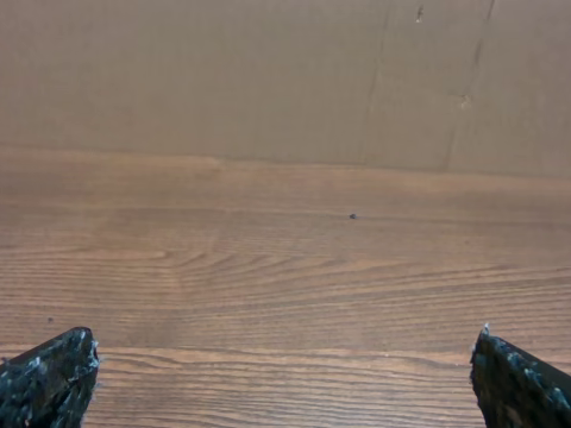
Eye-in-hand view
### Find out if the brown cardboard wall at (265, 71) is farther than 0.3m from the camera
Yep.

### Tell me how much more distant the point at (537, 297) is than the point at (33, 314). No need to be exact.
Approximately 0.06m.

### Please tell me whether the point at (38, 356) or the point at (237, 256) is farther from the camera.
The point at (237, 256).

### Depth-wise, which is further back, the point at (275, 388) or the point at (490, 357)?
The point at (275, 388).

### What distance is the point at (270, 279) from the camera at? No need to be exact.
Approximately 0.37m.

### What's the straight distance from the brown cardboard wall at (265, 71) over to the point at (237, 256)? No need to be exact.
Approximately 0.30m.

